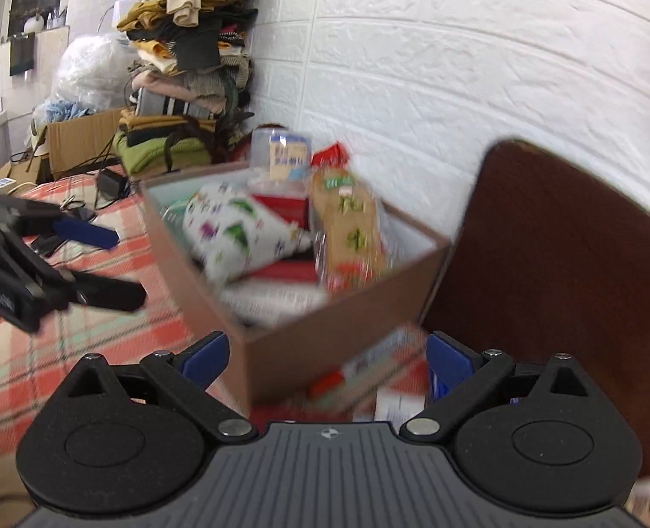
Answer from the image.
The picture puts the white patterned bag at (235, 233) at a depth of 28 cm.
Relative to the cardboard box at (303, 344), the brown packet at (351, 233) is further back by 9 cm.
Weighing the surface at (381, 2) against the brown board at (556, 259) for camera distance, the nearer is the brown board at (556, 259).
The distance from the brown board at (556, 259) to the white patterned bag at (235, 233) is 29 cm.
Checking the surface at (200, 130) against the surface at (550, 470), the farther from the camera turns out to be the surface at (200, 130).
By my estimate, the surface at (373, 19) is 32 cm from the camera.
